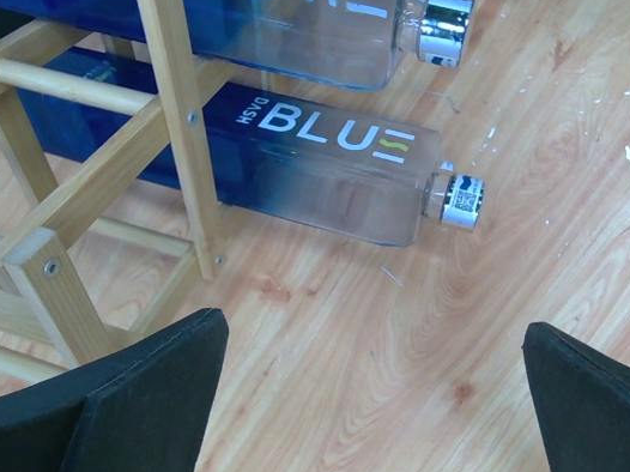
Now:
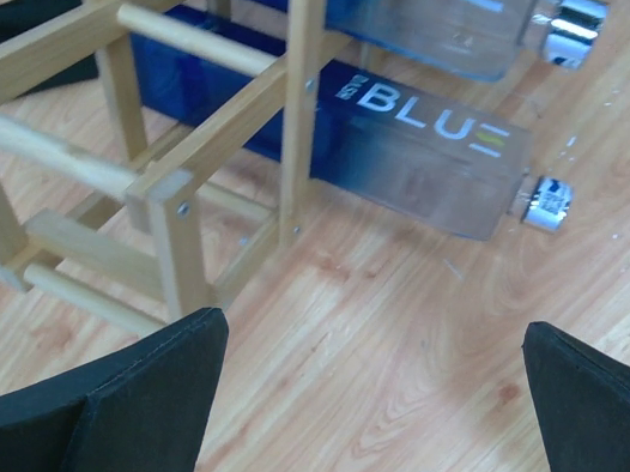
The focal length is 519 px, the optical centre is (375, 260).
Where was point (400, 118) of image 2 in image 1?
[301, 135]
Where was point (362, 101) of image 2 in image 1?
[262, 123]
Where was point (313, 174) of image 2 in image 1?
[228, 202]
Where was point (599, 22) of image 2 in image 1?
[466, 17]
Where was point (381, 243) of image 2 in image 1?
[318, 259]
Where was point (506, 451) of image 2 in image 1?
[468, 450]
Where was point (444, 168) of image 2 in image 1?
[351, 180]
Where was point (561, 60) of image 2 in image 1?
[438, 60]
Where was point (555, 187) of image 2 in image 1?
[466, 184]
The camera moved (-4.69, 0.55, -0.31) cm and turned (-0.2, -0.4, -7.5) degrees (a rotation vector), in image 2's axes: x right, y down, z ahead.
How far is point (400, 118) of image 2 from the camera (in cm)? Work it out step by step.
Match in image 1: (301, 135)
Lens distortion: small
Corrected for the turn = (301, 135) rotated by (0.2, 0.4, 7.5) degrees = (322, 125)
Shift in x = 322 − 400 = -78 px
Pixels from centre = 322 − 375 = -53 px
Depth = (focal length × move right − pixels from centre × move ahead) ÷ shift = (519 × (-4.69) − (-53) × (-0.31)) ÷ (-78) = (-2434.11 − 16.43) ÷ (-78) = -2450.54 ÷ (-78) = 31.4 cm
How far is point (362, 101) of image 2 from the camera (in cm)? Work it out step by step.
Match in image 1: (262, 123)
Lens distortion: small
Corrected for the turn = (262, 123) rotated by (0.2, 0.4, 7.5) degrees = (285, 108)
Shift in x = 285 − 362 = -77 px
Pixels from centre = 285 − 375 = -90 px
Depth = (focal length × move right − pixels from centre × move ahead) ÷ shift = (519 × (-4.69) − (-90) × (-0.31)) ÷ (-77) = (-2434.11 − 27.9) ÷ (-77) = -2462.01 ÷ (-77) = 32.0 cm
